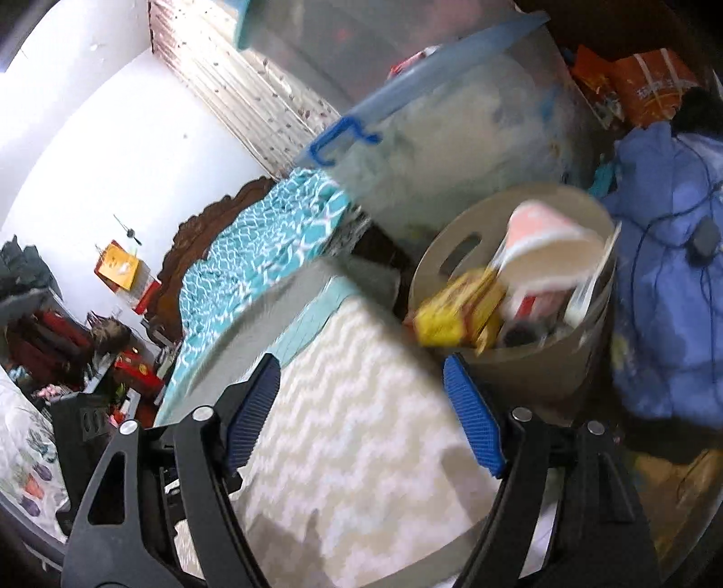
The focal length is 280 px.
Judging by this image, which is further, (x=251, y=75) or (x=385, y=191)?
(x=251, y=75)

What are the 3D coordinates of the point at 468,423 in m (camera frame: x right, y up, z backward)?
(0.037, -0.046, -0.084)

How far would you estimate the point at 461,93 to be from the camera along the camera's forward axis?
0.696 feet

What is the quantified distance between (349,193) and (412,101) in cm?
30.9

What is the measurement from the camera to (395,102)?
0.250m

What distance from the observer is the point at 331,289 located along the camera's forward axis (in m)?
0.390

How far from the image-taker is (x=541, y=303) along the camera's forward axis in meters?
0.189

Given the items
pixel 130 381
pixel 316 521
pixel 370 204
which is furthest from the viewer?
pixel 130 381

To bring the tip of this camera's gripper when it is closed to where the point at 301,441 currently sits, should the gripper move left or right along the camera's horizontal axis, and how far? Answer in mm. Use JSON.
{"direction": "left", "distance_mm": 54}

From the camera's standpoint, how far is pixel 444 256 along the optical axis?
12.67 inches

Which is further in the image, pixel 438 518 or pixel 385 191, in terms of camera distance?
pixel 385 191

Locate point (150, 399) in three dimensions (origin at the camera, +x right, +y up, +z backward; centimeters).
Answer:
(-172.4, -88.4, -167.5)

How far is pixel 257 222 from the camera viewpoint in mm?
1983

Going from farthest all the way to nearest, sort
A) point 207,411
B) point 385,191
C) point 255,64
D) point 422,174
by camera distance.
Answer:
point 255,64 → point 385,191 → point 422,174 → point 207,411

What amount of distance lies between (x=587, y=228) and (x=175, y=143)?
2.834 m

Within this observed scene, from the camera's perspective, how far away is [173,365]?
176.1 centimetres

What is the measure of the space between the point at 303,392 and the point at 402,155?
0.313 meters

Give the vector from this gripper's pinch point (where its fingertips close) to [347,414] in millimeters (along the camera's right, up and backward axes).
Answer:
(-12, -61, -76)

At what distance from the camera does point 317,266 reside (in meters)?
0.505

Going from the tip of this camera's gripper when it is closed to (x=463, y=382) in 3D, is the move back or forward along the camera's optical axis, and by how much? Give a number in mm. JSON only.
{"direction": "back", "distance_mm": 36}

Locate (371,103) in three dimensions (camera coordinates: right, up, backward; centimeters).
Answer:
(1.2, 20.8, -25.8)

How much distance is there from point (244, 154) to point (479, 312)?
2.655 metres

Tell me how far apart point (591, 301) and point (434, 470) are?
14.3 centimetres

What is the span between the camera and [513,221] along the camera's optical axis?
0.220 m

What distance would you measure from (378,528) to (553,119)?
484 mm

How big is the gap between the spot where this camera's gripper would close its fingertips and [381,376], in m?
0.085

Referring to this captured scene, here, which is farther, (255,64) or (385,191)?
(255,64)
